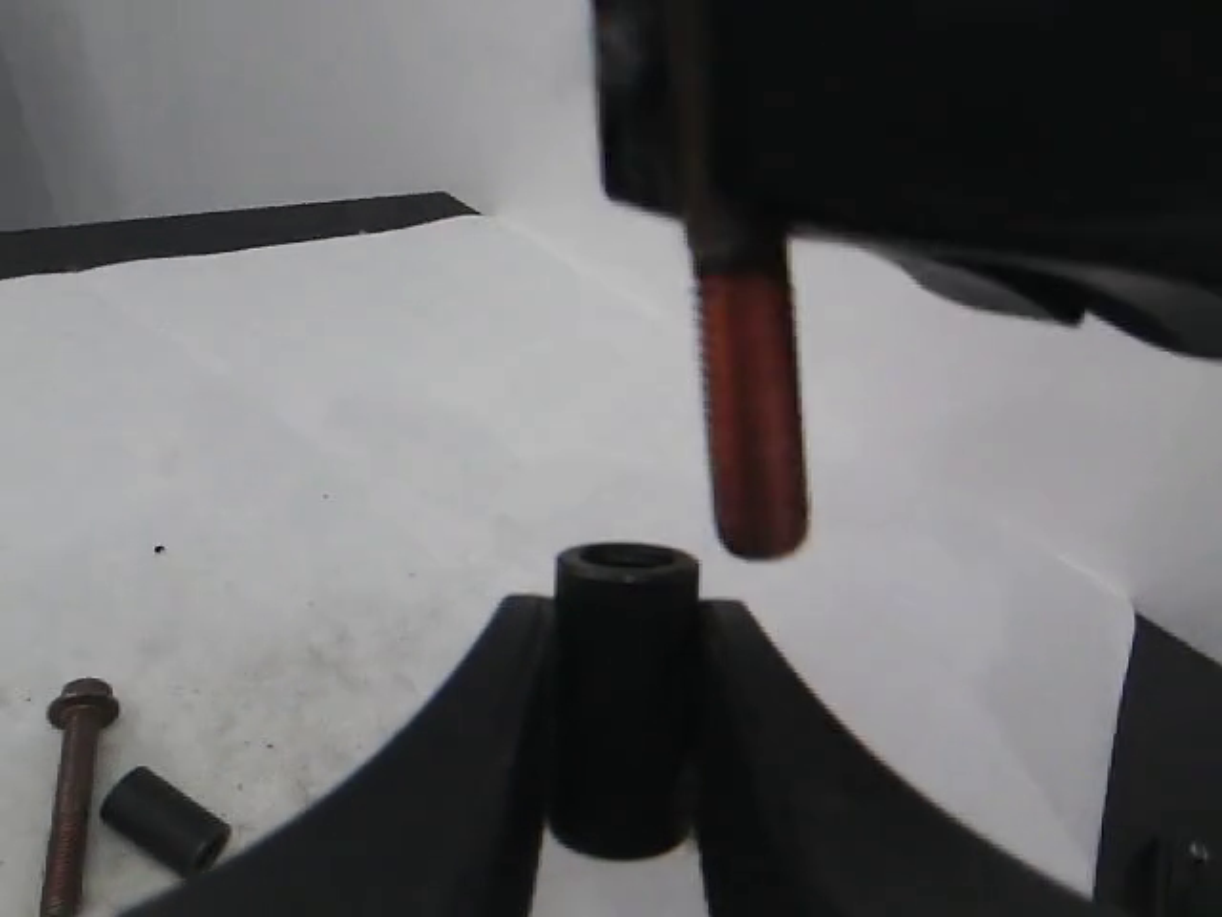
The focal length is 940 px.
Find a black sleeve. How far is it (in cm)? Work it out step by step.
Position in the image: (625, 709)
Edge pixels: (618, 860), (631, 544)
Apparent size = √((631 - 618)² + (860 - 544)²) = 316 px
Physical size ≈ 3.6 cm
Distance = focal length · physical size / apparent size = 940 · 3.6 / 316 = 10.7 cm
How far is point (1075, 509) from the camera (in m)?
0.642
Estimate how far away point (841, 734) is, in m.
0.086
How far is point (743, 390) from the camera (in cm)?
8.8
